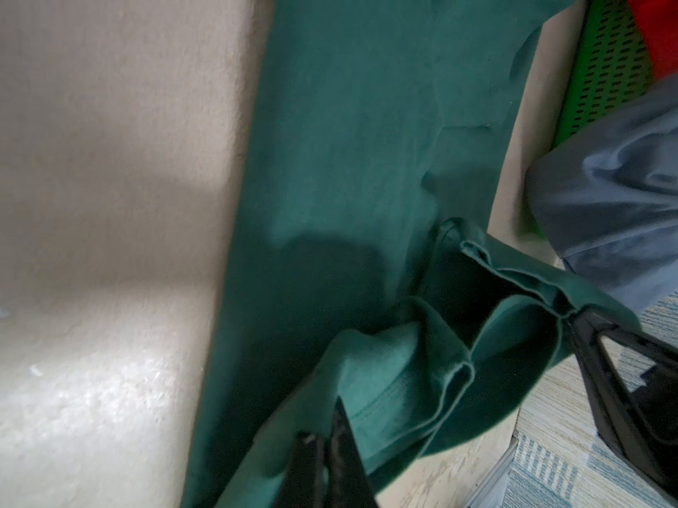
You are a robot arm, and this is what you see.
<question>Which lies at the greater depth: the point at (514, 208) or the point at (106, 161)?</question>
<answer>The point at (514, 208).</answer>
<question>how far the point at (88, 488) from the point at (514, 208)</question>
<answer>Roughly 377 mm.</answer>
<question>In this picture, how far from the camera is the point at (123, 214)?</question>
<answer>Roughly 93 mm.</answer>
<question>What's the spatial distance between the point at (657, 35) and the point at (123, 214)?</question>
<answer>Roughly 421 mm.</answer>
